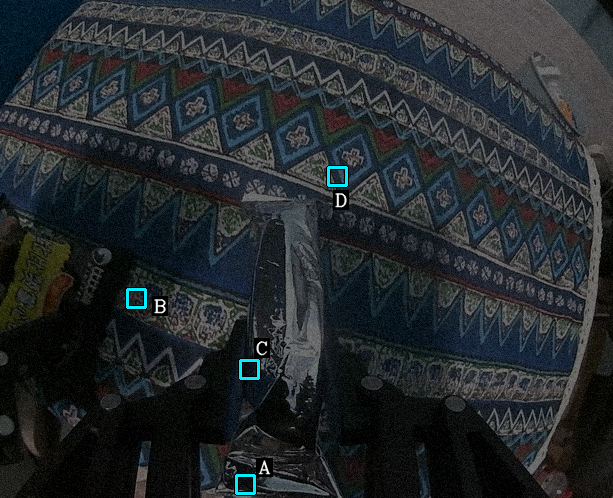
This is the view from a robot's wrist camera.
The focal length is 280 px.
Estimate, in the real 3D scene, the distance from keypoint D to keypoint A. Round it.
0.16 meters
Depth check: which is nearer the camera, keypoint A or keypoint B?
Keypoint A
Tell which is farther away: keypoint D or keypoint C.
Keypoint D
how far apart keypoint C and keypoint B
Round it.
0.08 meters
